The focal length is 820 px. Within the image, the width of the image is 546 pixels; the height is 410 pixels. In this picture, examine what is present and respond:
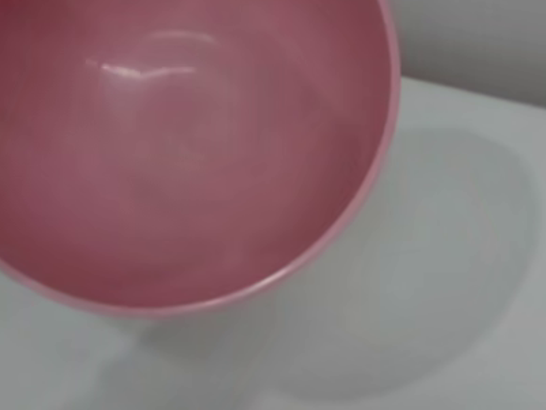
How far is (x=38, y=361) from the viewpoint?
0.355 meters

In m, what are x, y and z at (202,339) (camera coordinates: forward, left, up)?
(0.341, 0.029, -0.056)

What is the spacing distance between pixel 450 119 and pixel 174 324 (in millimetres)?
160

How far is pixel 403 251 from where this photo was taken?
0.343 metres

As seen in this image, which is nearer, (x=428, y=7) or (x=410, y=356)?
(x=410, y=356)

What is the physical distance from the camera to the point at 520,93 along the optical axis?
1.422 feet

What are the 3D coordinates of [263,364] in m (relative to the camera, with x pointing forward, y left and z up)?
(0.324, 0.004, -0.063)

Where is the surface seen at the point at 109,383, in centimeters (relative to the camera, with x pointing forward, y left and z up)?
(33.8, 6.6, -7.3)

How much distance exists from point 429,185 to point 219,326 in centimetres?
11.1

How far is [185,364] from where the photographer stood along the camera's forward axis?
334 mm

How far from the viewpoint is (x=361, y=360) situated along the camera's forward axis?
1.027 ft

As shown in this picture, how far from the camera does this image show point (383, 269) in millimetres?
340

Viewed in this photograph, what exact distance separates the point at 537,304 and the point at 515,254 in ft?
0.084

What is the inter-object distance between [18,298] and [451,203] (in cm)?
20.1

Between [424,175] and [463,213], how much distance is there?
3.0 centimetres

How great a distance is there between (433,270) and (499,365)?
0.166 ft

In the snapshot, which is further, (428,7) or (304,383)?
(428,7)

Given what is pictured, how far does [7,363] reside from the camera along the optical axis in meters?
0.359

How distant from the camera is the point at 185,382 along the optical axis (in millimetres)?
328

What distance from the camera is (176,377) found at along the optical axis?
33.1 centimetres
